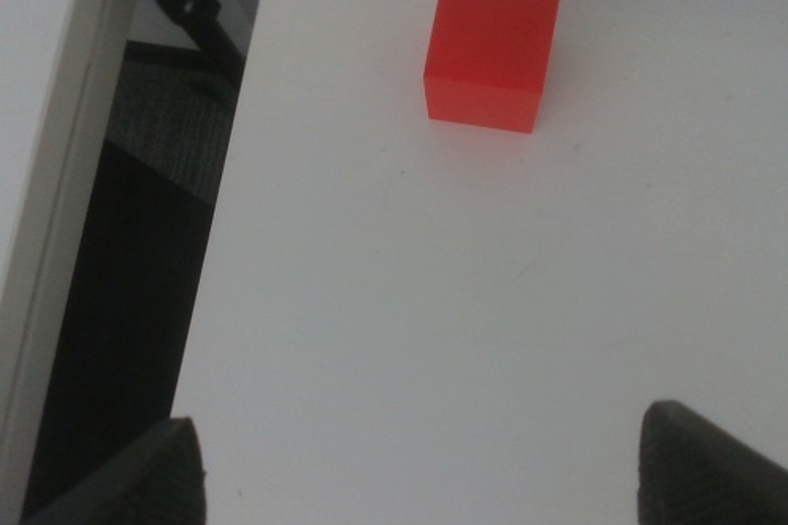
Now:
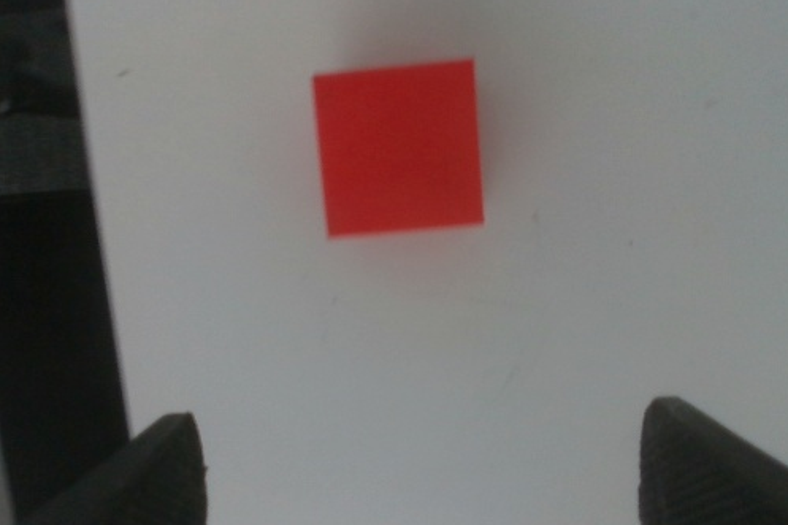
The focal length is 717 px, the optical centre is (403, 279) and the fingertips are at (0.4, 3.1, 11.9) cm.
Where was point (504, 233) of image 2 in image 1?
[550, 153]
